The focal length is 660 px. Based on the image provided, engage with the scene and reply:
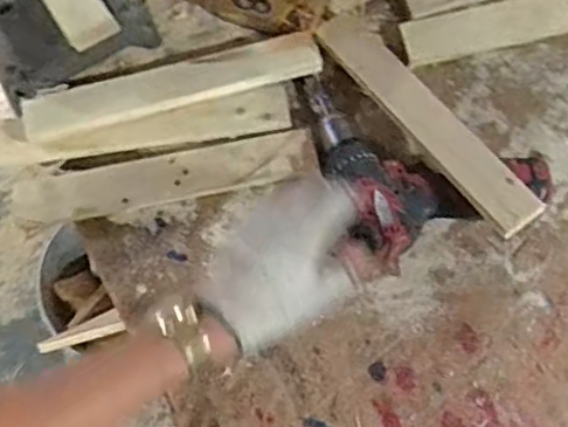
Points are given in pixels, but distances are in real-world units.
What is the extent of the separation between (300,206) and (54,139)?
29.0 centimetres

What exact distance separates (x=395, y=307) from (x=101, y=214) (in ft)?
0.966

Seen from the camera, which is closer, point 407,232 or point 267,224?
point 267,224

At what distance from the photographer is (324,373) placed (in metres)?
0.605

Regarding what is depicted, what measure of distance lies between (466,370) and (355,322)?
0.112 m

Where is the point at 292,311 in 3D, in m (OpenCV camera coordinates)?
(0.006, 0.071, 0.478)

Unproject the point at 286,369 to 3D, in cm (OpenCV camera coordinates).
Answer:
(0.3, 14.4, 60.6)

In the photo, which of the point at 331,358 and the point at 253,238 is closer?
the point at 253,238

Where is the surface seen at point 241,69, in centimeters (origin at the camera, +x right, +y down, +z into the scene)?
(-4.1, -14.0, 65.8)

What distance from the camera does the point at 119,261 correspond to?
0.635 m

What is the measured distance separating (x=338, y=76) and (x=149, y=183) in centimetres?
21.8

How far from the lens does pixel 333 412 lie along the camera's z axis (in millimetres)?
597

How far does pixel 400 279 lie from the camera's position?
62.7 cm

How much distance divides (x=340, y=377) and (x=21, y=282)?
0.934 metres

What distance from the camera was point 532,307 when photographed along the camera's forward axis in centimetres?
61.7

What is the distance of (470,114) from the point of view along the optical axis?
66.9 cm

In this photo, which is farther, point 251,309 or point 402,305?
point 402,305

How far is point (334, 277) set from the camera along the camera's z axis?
0.496 metres

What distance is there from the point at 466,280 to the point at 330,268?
0.194 metres

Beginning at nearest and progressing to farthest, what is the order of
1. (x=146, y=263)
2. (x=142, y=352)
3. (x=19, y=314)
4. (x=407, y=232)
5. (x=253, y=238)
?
(x=142, y=352), (x=253, y=238), (x=407, y=232), (x=146, y=263), (x=19, y=314)

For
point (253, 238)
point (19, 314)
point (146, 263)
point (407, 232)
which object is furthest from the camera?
point (19, 314)

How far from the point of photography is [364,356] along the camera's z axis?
60.9cm

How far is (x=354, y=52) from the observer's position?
670 mm
